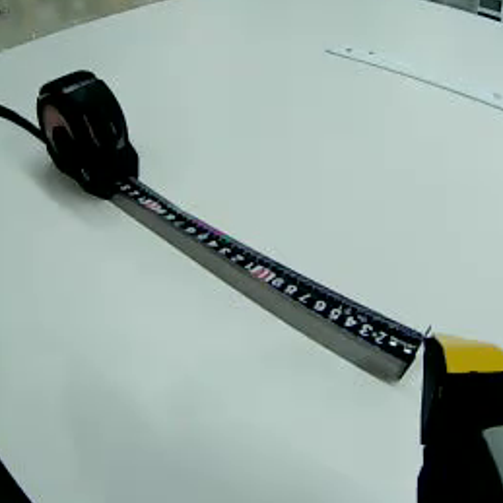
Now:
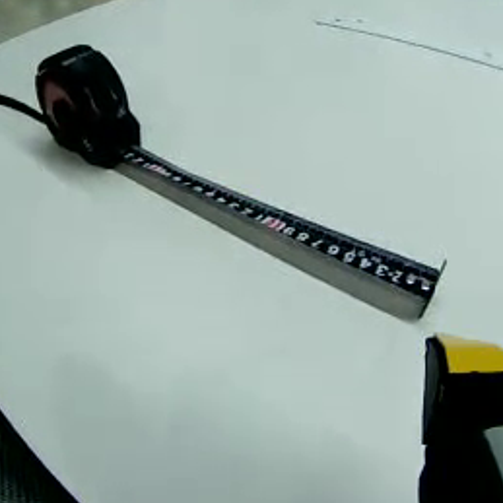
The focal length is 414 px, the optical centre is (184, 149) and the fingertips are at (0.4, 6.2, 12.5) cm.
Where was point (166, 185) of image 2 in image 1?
[159, 222]
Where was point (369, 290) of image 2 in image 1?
[353, 349]
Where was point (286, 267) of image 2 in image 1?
[273, 319]
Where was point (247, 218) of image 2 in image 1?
[237, 265]
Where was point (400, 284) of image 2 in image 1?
[383, 346]
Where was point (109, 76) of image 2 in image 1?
[110, 108]
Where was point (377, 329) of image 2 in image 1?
[356, 388]
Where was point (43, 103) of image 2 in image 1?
[43, 127]
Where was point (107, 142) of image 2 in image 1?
[104, 173]
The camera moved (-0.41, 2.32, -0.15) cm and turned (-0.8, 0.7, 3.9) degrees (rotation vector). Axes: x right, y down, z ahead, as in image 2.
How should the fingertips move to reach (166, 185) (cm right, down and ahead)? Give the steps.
Match in image 1: (159, 222)
Lens distortion: small
Without the rotation = (159, 222) rotated by (0.8, -0.7, -3.9) degrees = (159, 218)
Parallax in y = 218 - 185 = 33 px
Pixels from centre = 218 - 149 = 69 px
Depth = (focal length * move down - pixels from centre * move ahead) / parallax = (414 * 2.32 - 69 * (-0.15)) / 33 = (960.48 - (-10.35)) / 33 = 970.83 / 33 = 29.4 cm
Right of the camera = (x - centre x) * depth / focal length = (166 - 184) * 29.4 / 414 = -1.3 cm
Down from the camera = (y - centre y) * depth / focal length = (185 - 149) * 29.4 / 414 = 2.6 cm
Offset = (right, down, depth) - fingertips = (-1.3, 2.6, 29.4) - (0.4, 6.2, 12.5) = (-1.7, -3.6, 16.9) cm
Would closing now pinch that exact spot? no
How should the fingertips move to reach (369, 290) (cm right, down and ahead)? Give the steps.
Match in image 1: (353, 349)
Lens distortion: too large to triangulate
Depth: about 19.5 cm
Right of the camera: about 9.8 cm
Down from the camera: about 7.5 cm
Offset = (right, down, depth) - fingertips = (9.8, 7.5, 19.5) - (0.4, 6.2, 12.5) = (9.4, 1.3, 7.0) cm
Would closing now pinch that exact spot? no
